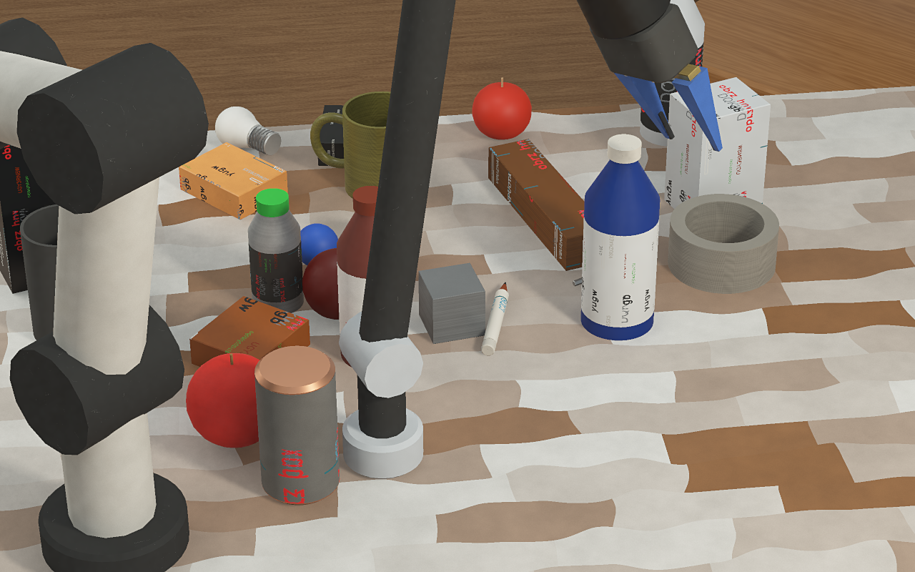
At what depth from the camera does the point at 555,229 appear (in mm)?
2210

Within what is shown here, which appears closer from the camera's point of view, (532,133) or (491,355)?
(491,355)

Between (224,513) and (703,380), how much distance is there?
45.5 cm

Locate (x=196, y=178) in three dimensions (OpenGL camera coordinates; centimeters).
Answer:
(-26.4, 10.9, -231.1)

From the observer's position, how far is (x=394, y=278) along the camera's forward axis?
1.849m

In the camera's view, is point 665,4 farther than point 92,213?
Yes

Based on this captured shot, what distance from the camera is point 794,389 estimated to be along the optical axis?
6.718 ft

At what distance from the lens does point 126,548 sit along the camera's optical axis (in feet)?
5.950

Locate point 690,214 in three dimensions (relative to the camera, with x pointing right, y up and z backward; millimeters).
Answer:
(226, 69, -2216)

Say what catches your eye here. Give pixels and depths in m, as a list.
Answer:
- box (738, 152): 2.245 m

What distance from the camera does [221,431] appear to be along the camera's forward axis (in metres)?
1.940

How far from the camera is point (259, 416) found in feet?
6.167

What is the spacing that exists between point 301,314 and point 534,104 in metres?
1.818

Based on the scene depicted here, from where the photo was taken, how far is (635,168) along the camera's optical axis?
203.9cm

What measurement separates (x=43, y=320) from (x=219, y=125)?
380mm

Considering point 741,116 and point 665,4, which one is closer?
point 665,4

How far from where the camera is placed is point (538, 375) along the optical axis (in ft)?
6.782

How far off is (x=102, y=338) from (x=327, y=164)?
0.666 metres
